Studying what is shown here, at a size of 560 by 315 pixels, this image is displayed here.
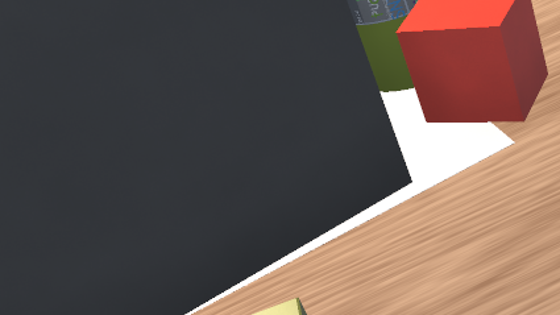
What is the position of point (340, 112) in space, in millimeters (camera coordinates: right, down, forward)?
(25, -18, 392)

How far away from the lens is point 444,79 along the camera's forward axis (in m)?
0.432

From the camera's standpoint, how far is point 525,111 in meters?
0.426

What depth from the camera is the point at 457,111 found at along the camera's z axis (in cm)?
44.0

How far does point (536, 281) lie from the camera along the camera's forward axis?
0.343m

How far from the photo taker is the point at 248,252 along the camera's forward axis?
1.323 ft

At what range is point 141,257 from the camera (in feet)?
1.265

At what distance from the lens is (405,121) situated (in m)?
0.462

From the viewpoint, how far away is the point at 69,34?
13.38 inches

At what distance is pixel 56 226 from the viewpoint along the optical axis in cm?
36.7
